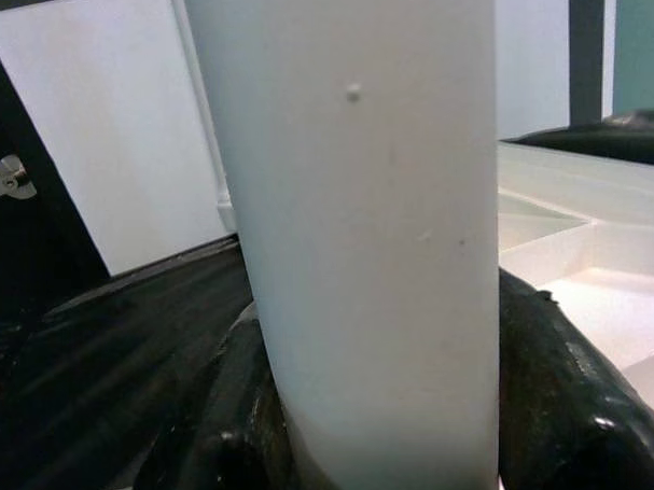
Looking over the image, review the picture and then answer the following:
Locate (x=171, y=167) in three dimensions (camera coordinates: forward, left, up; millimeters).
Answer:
(577, 204, 102)

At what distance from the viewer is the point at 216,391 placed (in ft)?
0.198

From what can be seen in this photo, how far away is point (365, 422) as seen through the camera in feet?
0.195

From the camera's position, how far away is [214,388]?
0.061m

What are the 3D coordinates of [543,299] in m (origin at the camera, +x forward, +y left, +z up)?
(0.070, -0.035, -0.009)

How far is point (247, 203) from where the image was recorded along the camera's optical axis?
59 millimetres

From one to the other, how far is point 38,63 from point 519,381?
0.634m

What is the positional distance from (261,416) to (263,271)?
19mm

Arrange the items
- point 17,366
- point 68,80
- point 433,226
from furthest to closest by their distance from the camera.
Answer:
point 68,80, point 17,366, point 433,226

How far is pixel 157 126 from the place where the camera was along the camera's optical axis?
0.559 metres

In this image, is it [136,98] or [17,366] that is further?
[136,98]

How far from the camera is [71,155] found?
1.820ft

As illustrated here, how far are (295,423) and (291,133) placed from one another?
42 millimetres

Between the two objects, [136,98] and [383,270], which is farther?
[136,98]

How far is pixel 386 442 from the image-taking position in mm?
60

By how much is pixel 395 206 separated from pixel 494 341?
0.026 m

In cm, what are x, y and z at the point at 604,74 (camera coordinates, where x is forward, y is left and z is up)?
(70.1, -45.5, 27.9)

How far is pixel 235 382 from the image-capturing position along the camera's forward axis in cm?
6.1

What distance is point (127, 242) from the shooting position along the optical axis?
1.959 feet

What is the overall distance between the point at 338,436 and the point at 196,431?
0.019 meters

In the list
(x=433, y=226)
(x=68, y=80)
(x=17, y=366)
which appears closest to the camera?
(x=433, y=226)

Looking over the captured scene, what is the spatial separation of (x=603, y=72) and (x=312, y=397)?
83.9 cm

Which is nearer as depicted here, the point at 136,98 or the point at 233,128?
the point at 233,128
